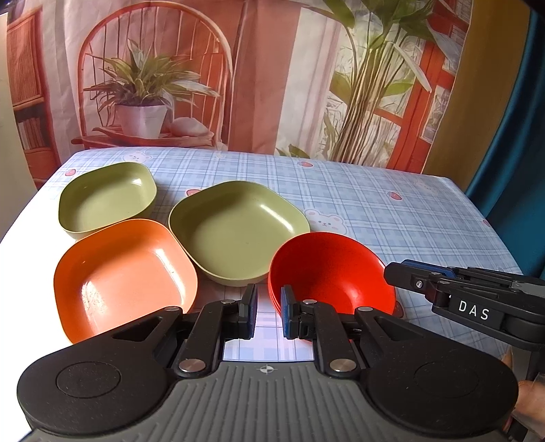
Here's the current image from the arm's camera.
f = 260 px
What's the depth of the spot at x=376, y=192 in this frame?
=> Estimated at 44.0 cm.
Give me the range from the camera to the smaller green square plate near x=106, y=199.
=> Estimated at 31.2 cm.
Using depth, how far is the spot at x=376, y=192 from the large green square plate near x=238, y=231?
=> roughly 27.6 cm
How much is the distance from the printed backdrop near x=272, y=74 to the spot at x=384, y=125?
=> About 27.6 cm, straight-line.
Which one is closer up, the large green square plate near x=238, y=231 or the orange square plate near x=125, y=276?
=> The orange square plate is closest.
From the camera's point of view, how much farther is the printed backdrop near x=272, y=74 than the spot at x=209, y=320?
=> by 38.1 cm
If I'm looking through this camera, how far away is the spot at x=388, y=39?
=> The spot at x=388, y=39 sits about 39.5 cm away.
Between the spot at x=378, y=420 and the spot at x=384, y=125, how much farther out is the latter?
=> My estimate is 48.6 cm.
